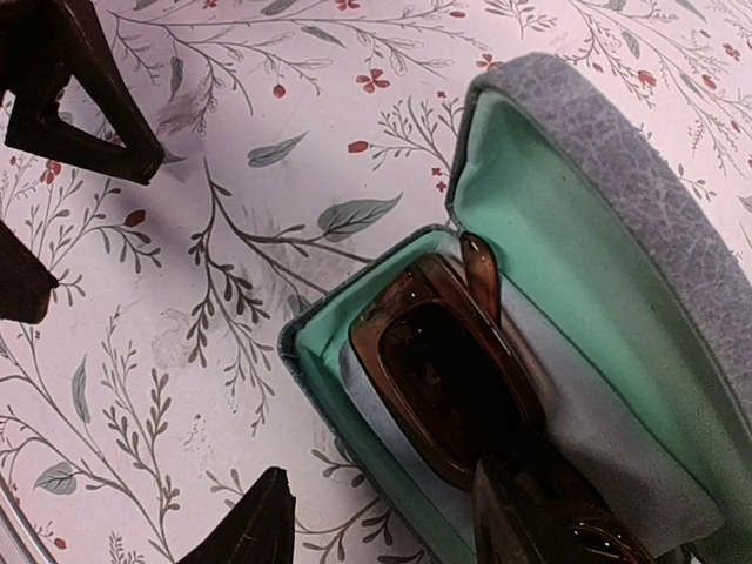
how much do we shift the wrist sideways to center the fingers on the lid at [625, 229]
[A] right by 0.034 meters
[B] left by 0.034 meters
A
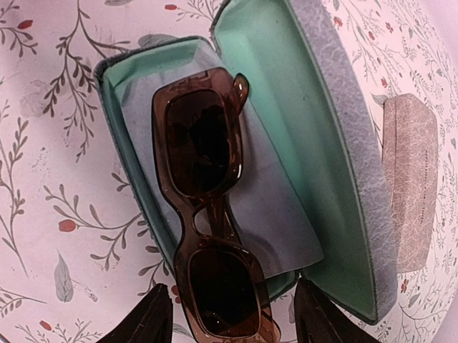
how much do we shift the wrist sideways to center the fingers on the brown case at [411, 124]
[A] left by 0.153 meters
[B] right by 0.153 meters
B
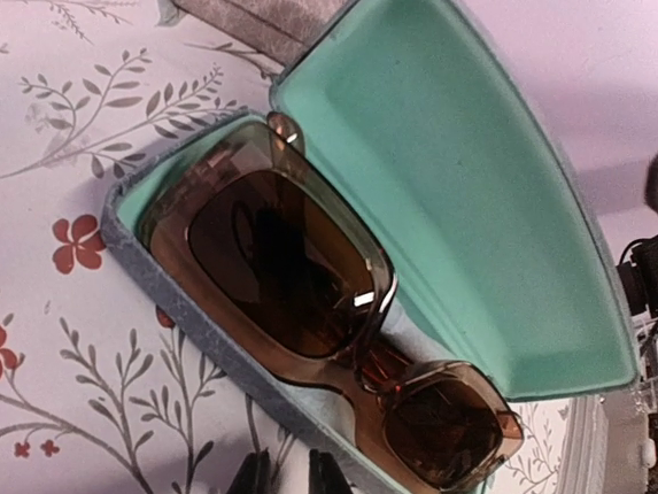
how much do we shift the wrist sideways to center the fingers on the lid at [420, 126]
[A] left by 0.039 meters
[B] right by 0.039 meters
B
